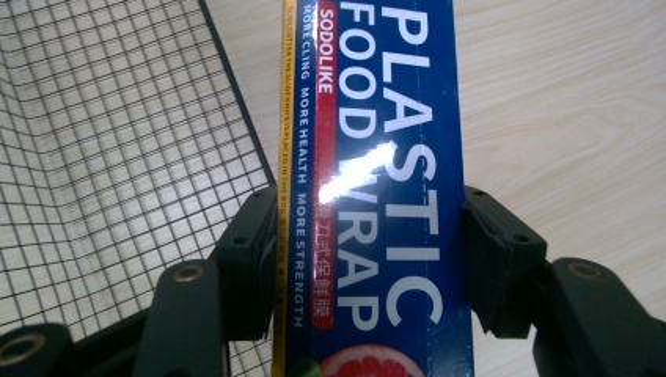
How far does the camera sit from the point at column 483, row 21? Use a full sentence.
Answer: Seen from the camera, the point at column 483, row 21 lies at a depth of 272 millimeters.
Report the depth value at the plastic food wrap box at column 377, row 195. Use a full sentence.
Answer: The plastic food wrap box at column 377, row 195 sits 74 millimeters from the camera.
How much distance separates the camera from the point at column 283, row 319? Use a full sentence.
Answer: The range from the camera to the point at column 283, row 319 is 69 millimeters.
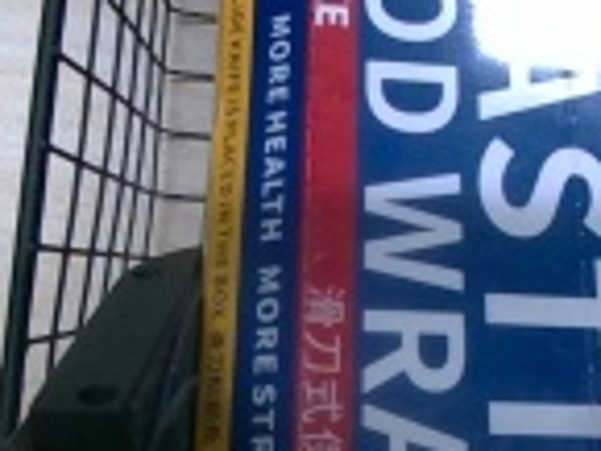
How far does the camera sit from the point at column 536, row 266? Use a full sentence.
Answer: Seen from the camera, the point at column 536, row 266 lies at a depth of 76 millimeters.
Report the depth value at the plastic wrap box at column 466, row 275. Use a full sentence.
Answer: The plastic wrap box at column 466, row 275 sits 76 millimeters from the camera.
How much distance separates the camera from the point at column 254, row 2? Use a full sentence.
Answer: The range from the camera to the point at column 254, row 2 is 85 millimeters.
